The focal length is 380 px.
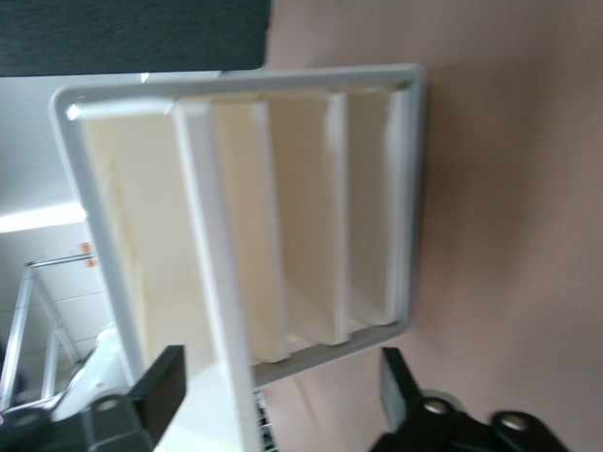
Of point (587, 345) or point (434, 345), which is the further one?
point (434, 345)

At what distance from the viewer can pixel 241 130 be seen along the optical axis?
0.999ft

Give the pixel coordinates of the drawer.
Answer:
(138, 245)

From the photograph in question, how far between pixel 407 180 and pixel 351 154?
2.41 inches

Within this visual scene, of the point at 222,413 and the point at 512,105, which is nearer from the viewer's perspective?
the point at 512,105

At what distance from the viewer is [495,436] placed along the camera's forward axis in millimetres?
97

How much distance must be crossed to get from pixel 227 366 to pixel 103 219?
137 millimetres

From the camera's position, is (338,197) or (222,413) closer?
(222,413)

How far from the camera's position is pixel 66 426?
4.14 inches

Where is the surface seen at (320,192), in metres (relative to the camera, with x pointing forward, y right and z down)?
(0.369, 0.019, -0.033)

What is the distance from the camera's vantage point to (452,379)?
37.1cm

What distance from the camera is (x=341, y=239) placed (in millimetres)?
360

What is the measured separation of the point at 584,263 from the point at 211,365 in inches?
11.39

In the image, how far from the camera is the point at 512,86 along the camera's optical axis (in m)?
0.260

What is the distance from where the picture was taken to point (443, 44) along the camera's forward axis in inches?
12.28

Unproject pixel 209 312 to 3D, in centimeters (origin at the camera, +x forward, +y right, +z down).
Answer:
(24.5, -6.0, 5.6)

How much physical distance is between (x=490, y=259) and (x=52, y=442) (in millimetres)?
302

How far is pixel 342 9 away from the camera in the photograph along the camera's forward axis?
449 millimetres
